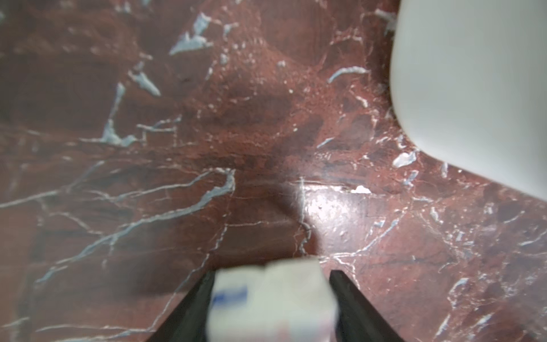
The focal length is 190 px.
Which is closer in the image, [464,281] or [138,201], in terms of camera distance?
[138,201]

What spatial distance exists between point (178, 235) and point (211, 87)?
6.1cm

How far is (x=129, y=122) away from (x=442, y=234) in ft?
0.574

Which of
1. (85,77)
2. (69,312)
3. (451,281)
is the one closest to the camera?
(85,77)

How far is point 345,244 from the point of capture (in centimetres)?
10.7

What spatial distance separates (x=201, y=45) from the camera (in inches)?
2.62

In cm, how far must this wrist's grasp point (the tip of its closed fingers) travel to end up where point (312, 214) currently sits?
3.6

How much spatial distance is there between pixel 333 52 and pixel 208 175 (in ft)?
0.224

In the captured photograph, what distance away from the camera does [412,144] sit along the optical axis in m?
0.095

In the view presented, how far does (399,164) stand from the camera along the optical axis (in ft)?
0.320

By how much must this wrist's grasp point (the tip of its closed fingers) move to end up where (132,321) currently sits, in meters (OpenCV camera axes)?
(-0.070, 0.020, 0.000)

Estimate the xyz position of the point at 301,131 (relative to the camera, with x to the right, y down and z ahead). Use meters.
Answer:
(0.012, -0.016, 0.083)

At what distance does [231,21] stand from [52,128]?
0.071 m

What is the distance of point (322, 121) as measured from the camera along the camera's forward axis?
83 mm

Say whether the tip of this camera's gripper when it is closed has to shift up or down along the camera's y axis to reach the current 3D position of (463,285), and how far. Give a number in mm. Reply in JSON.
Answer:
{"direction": "down", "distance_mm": 29}

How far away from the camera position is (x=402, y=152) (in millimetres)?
96

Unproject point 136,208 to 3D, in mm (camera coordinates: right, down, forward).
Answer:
(-57, 15, 79)

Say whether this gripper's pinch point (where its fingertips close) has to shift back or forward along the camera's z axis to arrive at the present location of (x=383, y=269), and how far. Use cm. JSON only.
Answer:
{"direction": "forward", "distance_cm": 2.4}

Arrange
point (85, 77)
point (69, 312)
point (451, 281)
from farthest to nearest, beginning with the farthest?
point (451, 281)
point (69, 312)
point (85, 77)

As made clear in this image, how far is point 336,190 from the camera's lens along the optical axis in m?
0.095

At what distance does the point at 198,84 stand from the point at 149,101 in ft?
0.059

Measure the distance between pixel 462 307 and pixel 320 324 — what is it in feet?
0.520

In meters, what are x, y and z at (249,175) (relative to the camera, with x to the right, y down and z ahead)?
(-0.010, 0.002, 0.084)

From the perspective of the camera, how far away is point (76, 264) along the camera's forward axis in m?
0.081

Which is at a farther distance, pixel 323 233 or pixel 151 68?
pixel 323 233

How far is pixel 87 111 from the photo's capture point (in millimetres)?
66
